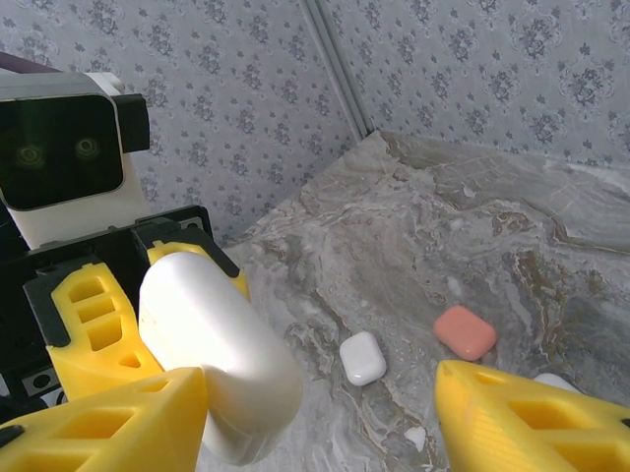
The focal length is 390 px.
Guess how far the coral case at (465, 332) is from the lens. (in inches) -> 15 in or so.
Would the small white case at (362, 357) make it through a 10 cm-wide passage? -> Yep
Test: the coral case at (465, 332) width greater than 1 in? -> Yep
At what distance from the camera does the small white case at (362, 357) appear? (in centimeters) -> About 41 cm from the camera.
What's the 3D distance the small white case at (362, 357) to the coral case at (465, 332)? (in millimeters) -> roughly 109 mm
